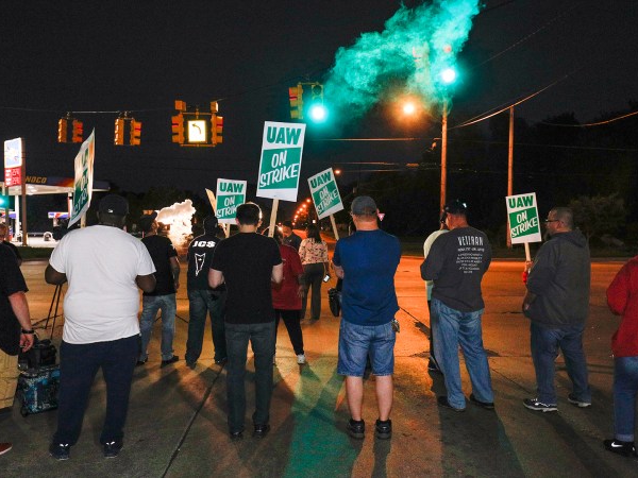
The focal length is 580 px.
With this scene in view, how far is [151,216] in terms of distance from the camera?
689 cm

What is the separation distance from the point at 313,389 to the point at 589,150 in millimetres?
58364

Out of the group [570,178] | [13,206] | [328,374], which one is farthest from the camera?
[13,206]

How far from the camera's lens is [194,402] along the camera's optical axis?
5.48 m

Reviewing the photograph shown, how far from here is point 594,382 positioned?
21.0 ft

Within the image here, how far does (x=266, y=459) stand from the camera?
4221 millimetres

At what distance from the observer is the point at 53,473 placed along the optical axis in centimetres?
396

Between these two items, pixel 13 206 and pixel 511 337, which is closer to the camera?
pixel 511 337

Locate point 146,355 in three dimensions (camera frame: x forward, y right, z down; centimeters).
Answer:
(698, -210, 141)

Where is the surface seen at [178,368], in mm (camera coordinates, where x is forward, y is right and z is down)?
(6731, -1649, 1511)

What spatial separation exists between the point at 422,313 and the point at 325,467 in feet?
24.3

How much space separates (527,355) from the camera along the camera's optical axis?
768 cm

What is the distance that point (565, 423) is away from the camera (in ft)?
16.6

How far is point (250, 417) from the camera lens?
5.07m

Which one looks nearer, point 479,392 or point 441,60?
point 479,392

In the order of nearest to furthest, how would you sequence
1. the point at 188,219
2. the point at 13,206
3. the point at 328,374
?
the point at 328,374
the point at 188,219
the point at 13,206

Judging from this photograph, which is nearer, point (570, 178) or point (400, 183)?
point (570, 178)

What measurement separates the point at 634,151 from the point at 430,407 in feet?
176

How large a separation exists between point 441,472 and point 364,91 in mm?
33881

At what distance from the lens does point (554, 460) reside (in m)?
4.30

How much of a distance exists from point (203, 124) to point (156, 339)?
13673 mm

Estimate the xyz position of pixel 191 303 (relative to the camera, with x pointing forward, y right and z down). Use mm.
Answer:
(6802, -1502, 760)

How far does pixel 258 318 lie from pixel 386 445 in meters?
1.40
